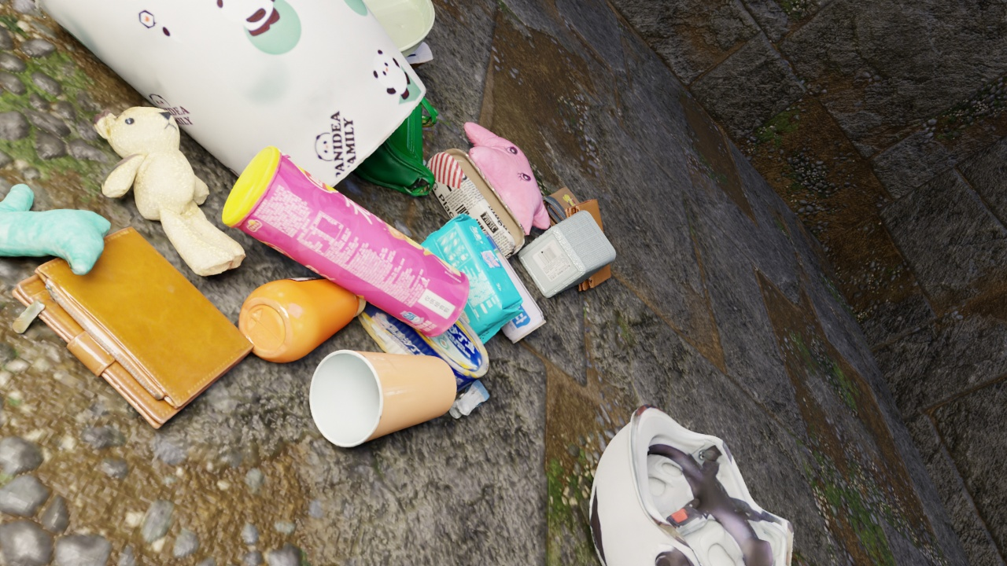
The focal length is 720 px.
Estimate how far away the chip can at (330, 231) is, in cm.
61.7
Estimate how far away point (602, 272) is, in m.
1.118
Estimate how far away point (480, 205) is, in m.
0.888
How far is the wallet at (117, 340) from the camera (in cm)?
50.8
